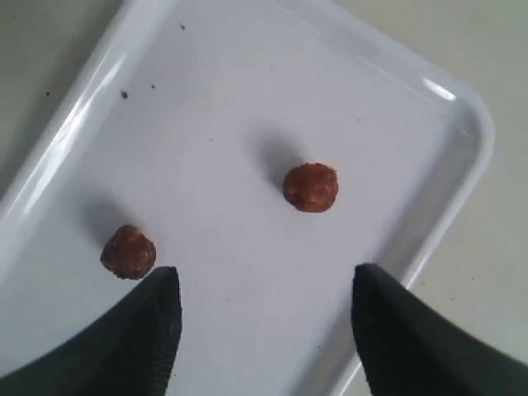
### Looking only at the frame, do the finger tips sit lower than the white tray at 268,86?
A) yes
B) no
A) yes

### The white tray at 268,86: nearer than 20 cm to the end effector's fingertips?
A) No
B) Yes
B) Yes

